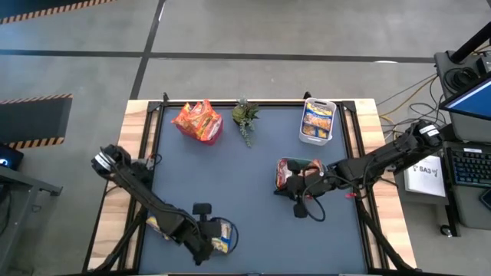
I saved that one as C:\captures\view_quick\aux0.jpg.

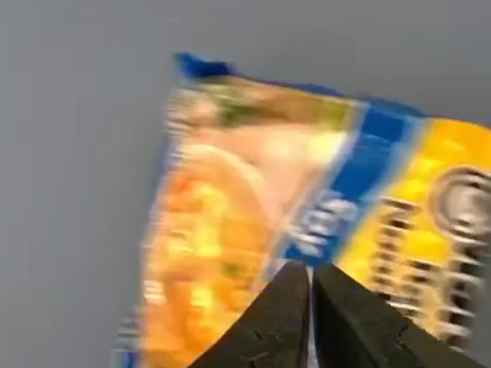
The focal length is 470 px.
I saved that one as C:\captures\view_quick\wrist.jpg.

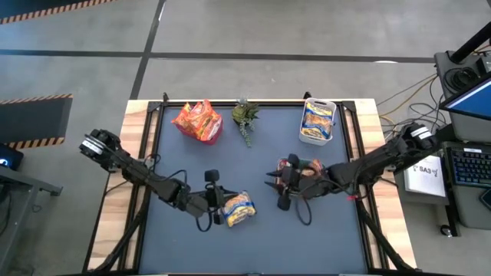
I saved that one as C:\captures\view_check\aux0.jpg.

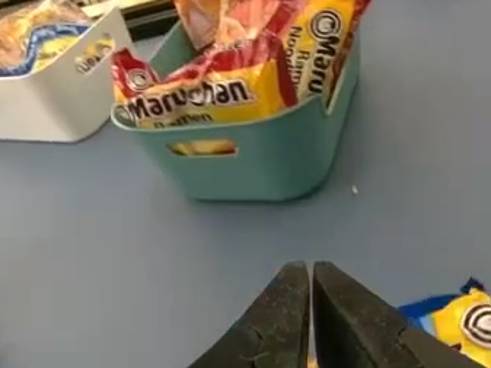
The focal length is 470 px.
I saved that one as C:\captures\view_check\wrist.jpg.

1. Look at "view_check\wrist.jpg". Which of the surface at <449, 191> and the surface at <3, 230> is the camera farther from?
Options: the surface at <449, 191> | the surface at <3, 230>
the surface at <3, 230>
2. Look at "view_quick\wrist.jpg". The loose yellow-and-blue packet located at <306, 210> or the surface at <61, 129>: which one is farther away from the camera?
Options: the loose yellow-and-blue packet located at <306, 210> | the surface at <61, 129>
the surface at <61, 129>
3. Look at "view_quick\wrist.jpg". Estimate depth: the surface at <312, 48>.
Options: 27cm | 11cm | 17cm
17cm
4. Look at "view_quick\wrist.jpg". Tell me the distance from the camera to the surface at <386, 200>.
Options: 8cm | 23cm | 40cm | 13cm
13cm
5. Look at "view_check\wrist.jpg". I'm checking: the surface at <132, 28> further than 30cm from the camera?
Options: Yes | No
Yes
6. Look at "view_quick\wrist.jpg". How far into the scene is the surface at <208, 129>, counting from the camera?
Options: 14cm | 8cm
14cm
